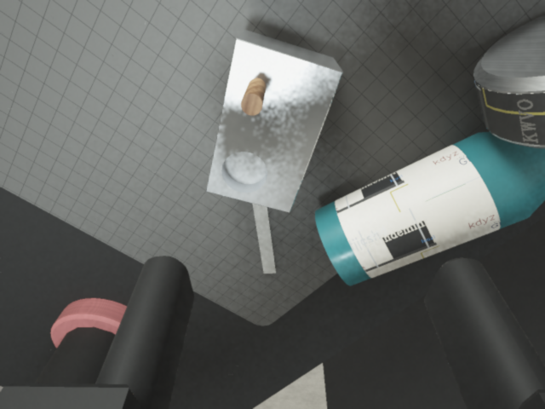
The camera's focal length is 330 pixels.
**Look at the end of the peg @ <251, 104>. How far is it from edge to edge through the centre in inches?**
0.4 inches.

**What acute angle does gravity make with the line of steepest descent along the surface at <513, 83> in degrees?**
16°.

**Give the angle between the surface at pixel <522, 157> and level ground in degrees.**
53°.

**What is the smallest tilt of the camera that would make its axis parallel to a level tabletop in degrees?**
57°.

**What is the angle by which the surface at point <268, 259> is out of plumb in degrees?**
89°.

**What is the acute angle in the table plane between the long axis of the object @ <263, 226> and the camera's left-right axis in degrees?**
84°.

